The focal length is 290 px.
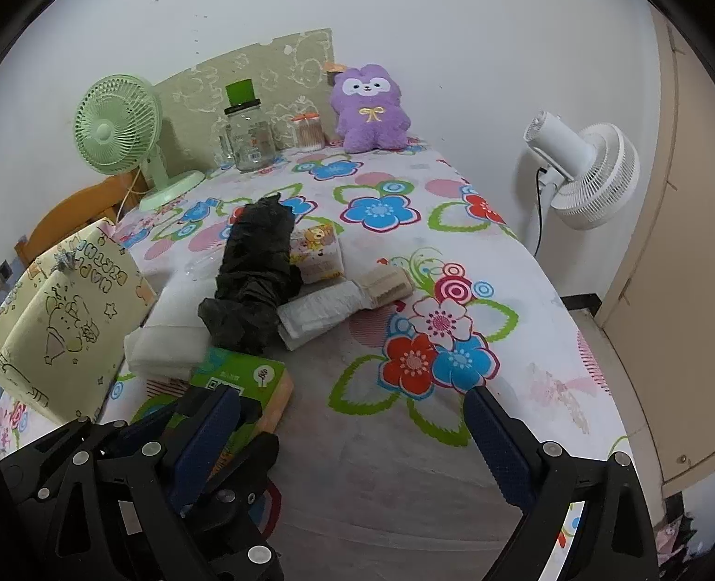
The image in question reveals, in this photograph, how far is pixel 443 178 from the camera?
35.4cm

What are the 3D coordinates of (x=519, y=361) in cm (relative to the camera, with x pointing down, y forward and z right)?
(4.0, 14.5, 9.5)

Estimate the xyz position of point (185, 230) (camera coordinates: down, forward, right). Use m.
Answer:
(-0.086, 0.340, -0.237)

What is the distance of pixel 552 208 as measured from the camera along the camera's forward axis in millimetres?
537

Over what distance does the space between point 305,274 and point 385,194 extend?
174 millimetres

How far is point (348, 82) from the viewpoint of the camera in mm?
455

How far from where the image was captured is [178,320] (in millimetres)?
168

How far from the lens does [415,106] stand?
1.805 ft

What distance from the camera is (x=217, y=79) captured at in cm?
46.7

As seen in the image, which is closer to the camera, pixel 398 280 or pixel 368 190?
pixel 398 280

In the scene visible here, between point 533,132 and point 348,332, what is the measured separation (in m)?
0.608

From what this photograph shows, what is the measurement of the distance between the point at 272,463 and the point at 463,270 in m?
0.182

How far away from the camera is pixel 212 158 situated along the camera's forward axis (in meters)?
0.599

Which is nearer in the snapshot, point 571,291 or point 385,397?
point 385,397

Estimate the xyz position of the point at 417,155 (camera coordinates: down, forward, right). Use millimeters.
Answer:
(-232, 444, 103)

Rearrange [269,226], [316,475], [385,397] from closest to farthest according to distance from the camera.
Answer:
[316,475]
[385,397]
[269,226]

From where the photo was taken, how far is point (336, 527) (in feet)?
0.304

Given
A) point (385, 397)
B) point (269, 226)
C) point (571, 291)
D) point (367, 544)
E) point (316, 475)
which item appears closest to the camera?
point (367, 544)

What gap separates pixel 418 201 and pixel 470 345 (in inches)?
7.70

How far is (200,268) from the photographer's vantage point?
0.224 meters

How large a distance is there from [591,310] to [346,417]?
1409 mm

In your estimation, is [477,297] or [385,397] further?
[477,297]
